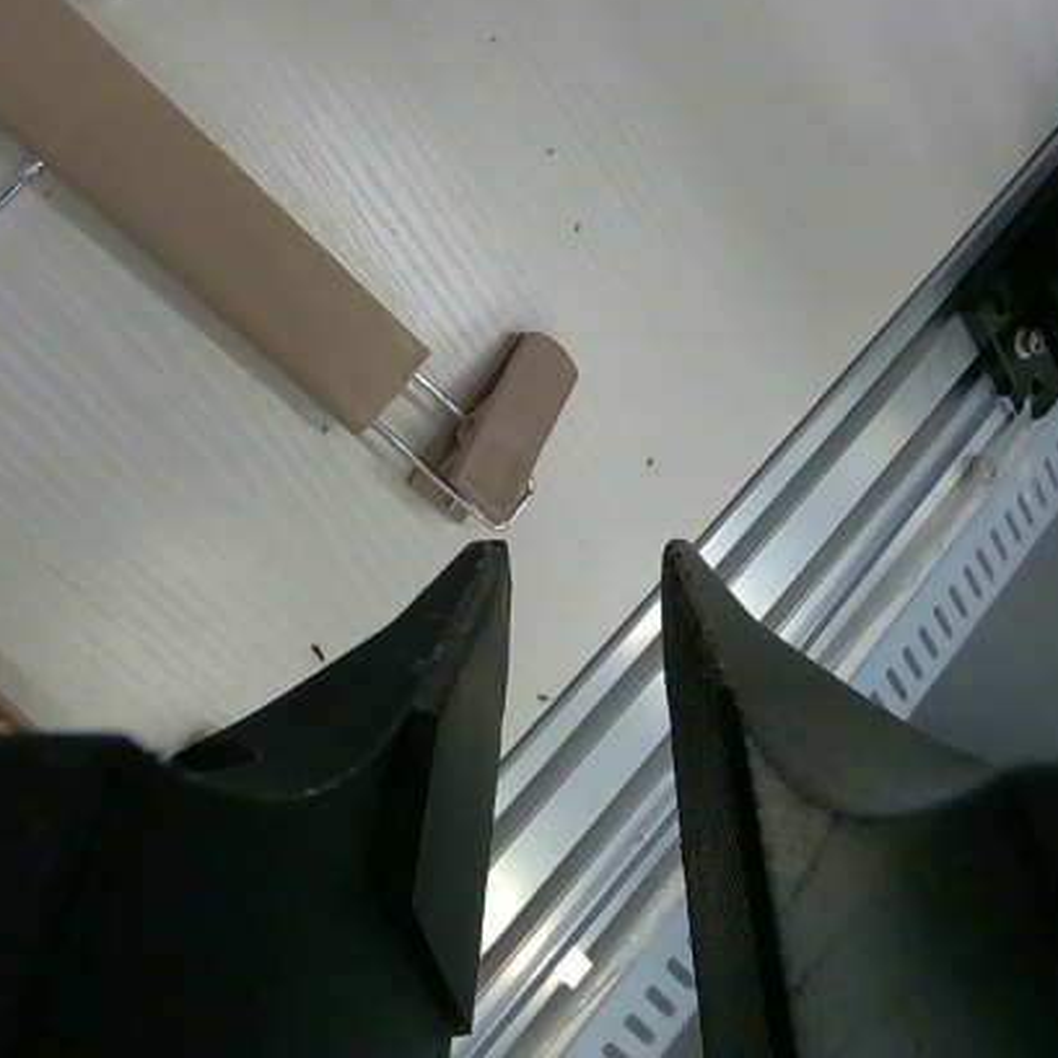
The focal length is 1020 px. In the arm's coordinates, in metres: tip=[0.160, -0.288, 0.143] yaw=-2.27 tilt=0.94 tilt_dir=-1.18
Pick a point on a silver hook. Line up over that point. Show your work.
Silver hook: at (29, 169)
Spot straight below the gripper: (308, 482)
Offset right in the picture: about -0.063 m
Offset up in the picture: about 0.071 m
Picture right, in the arm's axes = (cos(yaw), sin(yaw)) = (cos(-2.27), sin(-2.27)) = (-0.644, -0.765)
Picture up, in the arm's axes = (-sin(yaw), cos(yaw)) = (0.765, -0.644)
Move = offset right * picture right + offset up * picture up = -0.063 * (-0.644, -0.765) + 0.071 * (0.765, -0.644) = (0.095, 0.002) m
New position = tip + move = (0.160, -0.288) + (0.095, 0.002) = (0.255, -0.286) m
Distance to move = sqrt(0.095^2 + 0.002^2) = 0.095 m
Lined up to begin with (within 0.02 m)? 0.095 >= 0.02, so no
